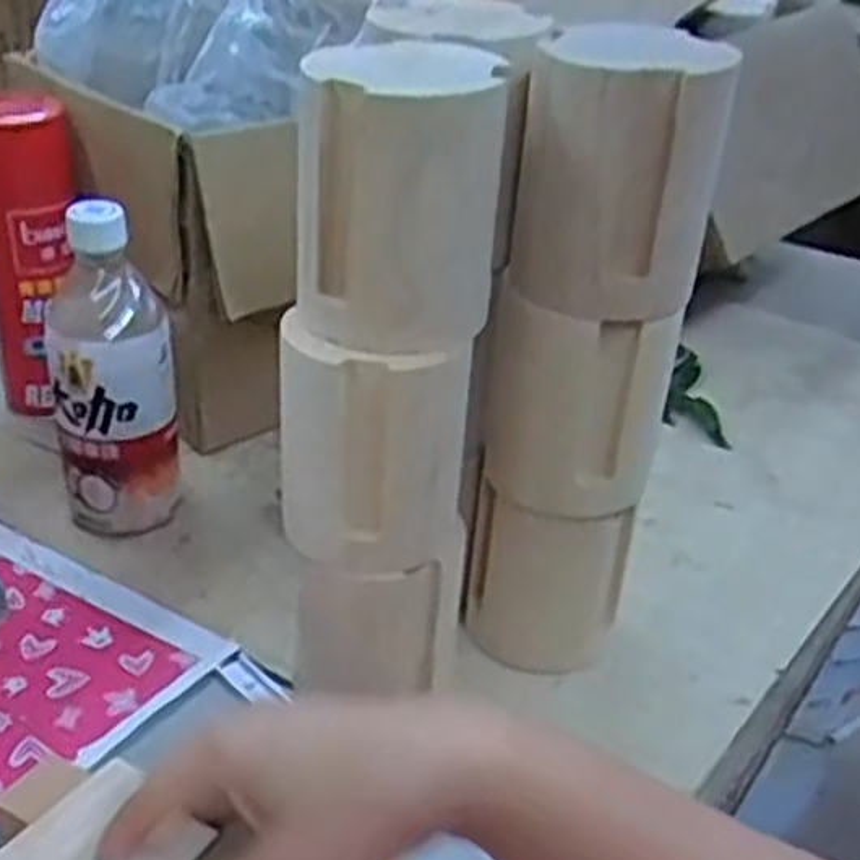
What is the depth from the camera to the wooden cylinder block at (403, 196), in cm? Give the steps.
Edge pixels: (401, 41), (401, 353)
True size across the line of sight ≈ 12.2 cm
Size in the image = 353 − 41 = 312 px
Focal length ≈ 1200 px
Depth = focal length × true size / size in the image = 1200 × 12.2 / 312 = 46.9 cm
